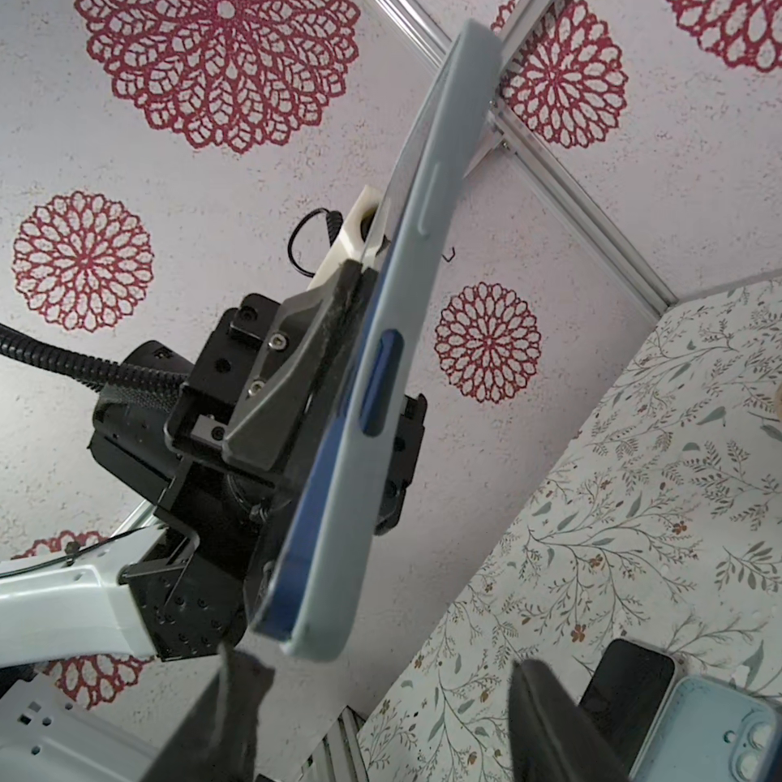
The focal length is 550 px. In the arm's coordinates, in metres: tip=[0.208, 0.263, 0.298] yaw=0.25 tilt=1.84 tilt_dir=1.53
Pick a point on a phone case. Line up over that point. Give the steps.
Phone case: at (702, 763)
Going straight down, the gripper lands: below the image
Error right in the image ≈ 0.001 m
Error up in the image ≈ 0.219 m
Image right, in the arm's axes = (cos(yaw), sin(yaw)) = (cos(0.25), sin(0.25)) = (0.969, 0.247)
Image up, in the arm's axes = (-sin(yaw), cos(yaw)) = (-0.247, 0.969)
Move = error right * image right + error up * image up = 0.001 * (0.969, 0.247) + 0.219 * (-0.247, 0.969) = (-0.053, 0.212) m
New position = tip + move = (0.208, 0.263) + (-0.053, 0.212) = (0.155, 0.475) m
Distance to move = sqrt((-0.053)^2 + 0.212^2) = 0.219 m
Already lined up (within 0.02 m)? 0.219 >= 0.02, so no
